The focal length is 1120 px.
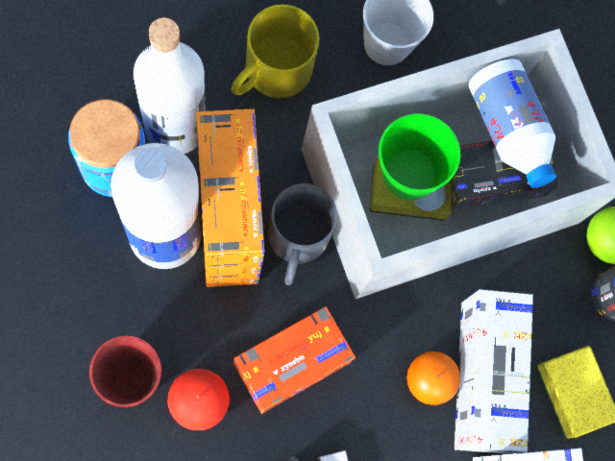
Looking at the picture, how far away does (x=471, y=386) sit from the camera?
4.192ft

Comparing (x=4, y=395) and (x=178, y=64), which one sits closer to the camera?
(x=178, y=64)

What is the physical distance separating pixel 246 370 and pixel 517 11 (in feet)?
1.957

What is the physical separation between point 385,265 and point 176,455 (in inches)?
13.54

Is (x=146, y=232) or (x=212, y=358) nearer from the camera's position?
(x=146, y=232)

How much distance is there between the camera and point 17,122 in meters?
1.383

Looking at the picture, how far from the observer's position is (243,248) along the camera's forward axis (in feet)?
3.825

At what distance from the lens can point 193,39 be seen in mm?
1425

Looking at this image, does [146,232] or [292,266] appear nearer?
[146,232]

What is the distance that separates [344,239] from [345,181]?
4.27 inches

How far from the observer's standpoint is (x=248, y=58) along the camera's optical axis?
4.474ft

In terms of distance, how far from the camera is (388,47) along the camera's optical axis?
4.428ft

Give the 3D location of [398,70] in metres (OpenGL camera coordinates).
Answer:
(0.116, 0.205, -1.437)

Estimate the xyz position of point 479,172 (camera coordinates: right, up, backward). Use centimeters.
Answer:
(19.9, 6.7, -129.5)

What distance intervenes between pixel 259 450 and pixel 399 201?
340 millimetres

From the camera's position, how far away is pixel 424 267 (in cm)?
129.8

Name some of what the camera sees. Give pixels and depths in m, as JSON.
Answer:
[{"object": "sponge", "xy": [578, 392], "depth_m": 1.327}, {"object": "mug", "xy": [301, 225], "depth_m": 1.379}]

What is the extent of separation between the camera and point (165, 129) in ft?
4.227
